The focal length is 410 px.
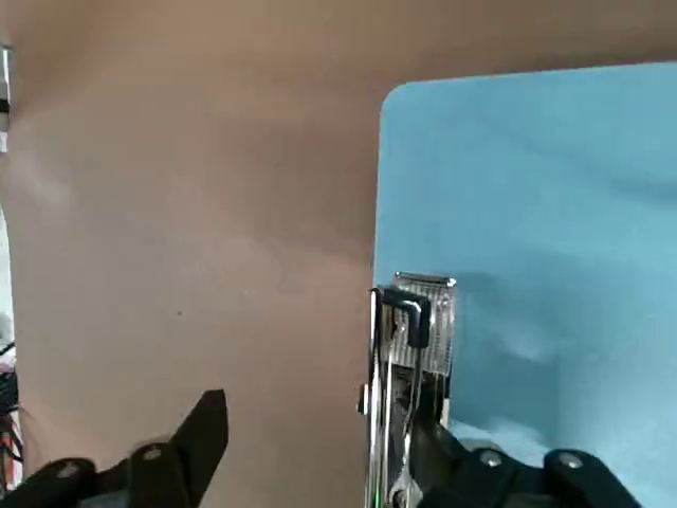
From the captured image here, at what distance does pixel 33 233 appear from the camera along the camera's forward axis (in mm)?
341

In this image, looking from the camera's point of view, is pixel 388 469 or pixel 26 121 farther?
pixel 26 121

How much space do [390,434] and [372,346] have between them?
31mm

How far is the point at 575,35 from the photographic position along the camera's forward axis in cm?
13.2

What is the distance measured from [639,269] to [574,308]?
0.022 m

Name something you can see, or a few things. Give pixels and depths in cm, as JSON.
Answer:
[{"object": "clip", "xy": [422, 316], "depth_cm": 13.5}]

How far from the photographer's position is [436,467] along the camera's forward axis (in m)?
0.095

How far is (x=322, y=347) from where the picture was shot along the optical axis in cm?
20.6

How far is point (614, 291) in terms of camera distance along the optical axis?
5.05 inches

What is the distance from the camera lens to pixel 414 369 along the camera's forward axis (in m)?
0.139

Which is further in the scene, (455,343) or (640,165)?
(455,343)

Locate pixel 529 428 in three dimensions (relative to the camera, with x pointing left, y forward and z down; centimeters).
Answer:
(-6.9, 14.7, 6.2)

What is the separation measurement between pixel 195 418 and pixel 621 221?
143mm

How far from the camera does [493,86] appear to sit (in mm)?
139

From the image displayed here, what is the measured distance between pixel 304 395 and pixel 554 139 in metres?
0.166

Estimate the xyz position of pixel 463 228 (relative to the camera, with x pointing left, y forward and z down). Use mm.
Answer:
(-45, 150, -10)

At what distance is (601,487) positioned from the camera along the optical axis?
88 millimetres

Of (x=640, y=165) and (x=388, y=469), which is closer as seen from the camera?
(x=640, y=165)
